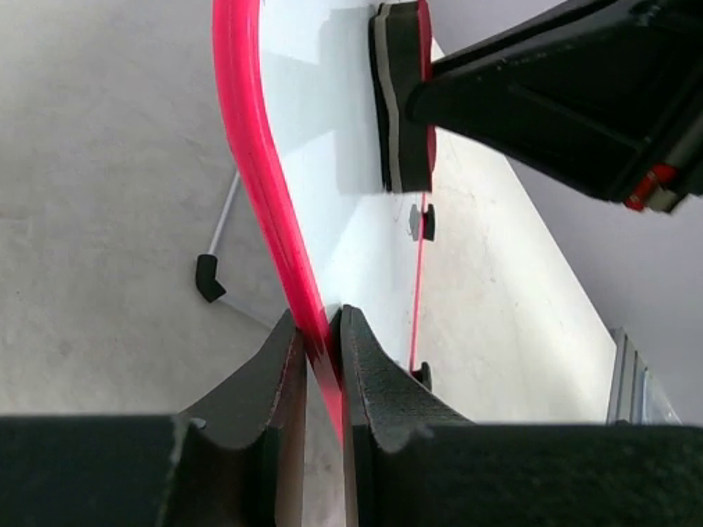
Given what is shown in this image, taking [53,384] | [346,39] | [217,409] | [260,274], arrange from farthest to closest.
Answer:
1. [260,274]
2. [53,384]
3. [346,39]
4. [217,409]

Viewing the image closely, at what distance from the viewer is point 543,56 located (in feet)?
0.627

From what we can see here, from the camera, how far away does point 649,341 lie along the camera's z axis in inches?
31.38

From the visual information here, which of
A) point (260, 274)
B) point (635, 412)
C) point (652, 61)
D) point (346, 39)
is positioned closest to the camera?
point (346, 39)

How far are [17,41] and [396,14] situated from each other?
19.6cm

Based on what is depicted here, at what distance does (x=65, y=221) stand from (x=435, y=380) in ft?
0.903

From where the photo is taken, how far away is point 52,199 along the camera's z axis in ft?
0.799

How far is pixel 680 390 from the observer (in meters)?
0.805

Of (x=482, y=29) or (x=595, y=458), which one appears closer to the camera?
(x=595, y=458)

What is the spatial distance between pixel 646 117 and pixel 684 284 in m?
0.661

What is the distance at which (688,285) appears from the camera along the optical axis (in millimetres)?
746

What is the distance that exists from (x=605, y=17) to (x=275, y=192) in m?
0.149

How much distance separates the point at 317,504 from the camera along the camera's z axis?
11.23 inches

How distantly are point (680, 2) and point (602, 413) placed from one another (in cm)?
56.9

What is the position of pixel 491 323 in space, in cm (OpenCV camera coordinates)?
(13.0, 5.6, 51.6)

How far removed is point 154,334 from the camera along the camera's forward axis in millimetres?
255

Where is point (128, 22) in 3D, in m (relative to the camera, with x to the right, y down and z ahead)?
(-0.137, -0.147, 0.325)

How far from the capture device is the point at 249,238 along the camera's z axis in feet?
1.075

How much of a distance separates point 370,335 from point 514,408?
0.404 meters

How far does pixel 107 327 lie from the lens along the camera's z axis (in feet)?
0.783

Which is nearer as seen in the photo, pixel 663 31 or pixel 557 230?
pixel 663 31

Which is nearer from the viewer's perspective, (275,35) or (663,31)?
(275,35)

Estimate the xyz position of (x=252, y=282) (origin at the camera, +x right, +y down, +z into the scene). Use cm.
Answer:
(-5.8, 1.1, 31.4)
